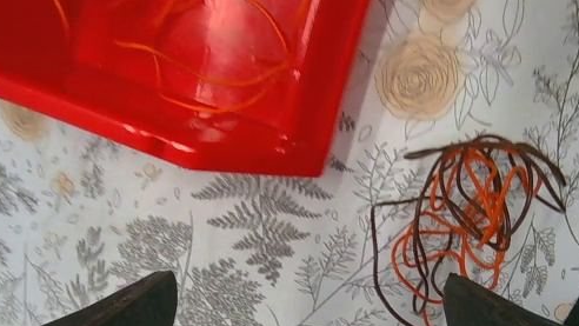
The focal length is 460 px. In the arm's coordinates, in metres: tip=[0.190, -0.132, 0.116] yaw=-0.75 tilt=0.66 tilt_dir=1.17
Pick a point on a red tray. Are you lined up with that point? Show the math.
Red tray: pixel (11, 53)
Where the gripper would land if it went straight down: (362, 214)
Offset right in the picture ~ -0.164 m
Offset up in the picture ~ 0.079 m
Picture right, in the arm's axes = (cos(yaw), sin(yaw)) = (cos(-0.75), sin(-0.75)) = (0.732, -0.682)
Picture up, in the arm's axes = (-sin(yaw), cos(yaw)) = (0.682, 0.732)
Move = offset right * picture right + offset up * picture up = -0.164 * (0.732, -0.682) + 0.079 * (0.682, 0.732) = (-0.066, 0.170) m
Target = tip + move = (0.190, -0.132) + (-0.066, 0.170) = (0.124, 0.038) m
Length of the move = sqrt((-0.066)**2 + 0.170**2) = 0.182 m
Lined up (within 0.02 m)? 0.182 >= 0.02, so no
